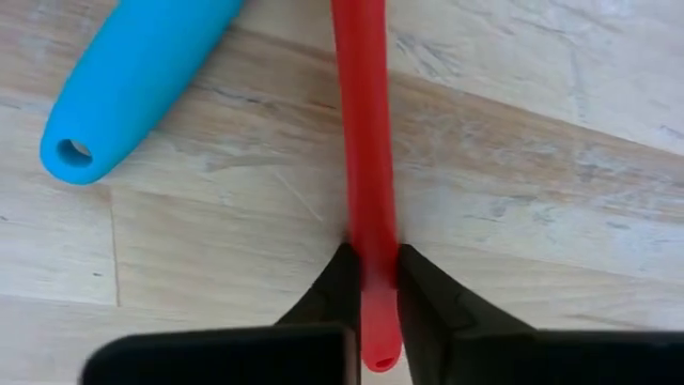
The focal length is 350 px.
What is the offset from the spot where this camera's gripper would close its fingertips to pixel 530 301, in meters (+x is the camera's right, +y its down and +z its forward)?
(0.053, 0.017, 0.007)

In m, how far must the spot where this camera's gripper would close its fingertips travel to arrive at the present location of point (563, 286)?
0.065

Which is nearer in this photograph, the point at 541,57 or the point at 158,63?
the point at 158,63

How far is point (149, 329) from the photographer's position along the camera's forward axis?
10.6 cm

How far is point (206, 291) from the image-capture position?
10.2 centimetres

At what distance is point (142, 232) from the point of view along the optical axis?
0.093 m

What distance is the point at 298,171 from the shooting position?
90 mm

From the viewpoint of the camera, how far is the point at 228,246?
0.318ft

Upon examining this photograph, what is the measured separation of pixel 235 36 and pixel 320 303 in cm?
5.8

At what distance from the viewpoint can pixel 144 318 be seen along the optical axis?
4.08 inches

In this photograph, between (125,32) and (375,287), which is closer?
(125,32)

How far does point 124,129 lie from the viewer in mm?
70

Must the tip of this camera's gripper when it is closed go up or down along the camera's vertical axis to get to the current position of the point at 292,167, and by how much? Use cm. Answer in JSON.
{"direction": "up", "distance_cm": 2.6}

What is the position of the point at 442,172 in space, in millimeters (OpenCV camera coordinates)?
(27, -7, 96)

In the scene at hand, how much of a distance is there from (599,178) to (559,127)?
0.022 meters

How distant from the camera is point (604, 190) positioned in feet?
0.334

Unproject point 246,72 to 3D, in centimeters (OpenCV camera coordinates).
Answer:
(-2.2, -2.8, 7.7)

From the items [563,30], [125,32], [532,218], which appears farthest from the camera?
[532,218]

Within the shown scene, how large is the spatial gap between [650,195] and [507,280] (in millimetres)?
49

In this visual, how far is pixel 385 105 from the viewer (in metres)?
0.081

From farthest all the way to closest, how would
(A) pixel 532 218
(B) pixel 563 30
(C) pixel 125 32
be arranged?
(A) pixel 532 218 → (B) pixel 563 30 → (C) pixel 125 32

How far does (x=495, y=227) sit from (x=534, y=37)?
0.052 meters

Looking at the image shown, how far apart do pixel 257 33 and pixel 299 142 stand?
0.085ft

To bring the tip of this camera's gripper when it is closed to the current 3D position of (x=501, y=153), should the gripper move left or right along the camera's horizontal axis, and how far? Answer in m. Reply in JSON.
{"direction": "right", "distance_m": 0.033}

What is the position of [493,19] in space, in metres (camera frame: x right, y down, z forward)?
(0.035, -0.042, 0.082)

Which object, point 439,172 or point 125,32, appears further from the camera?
point 439,172
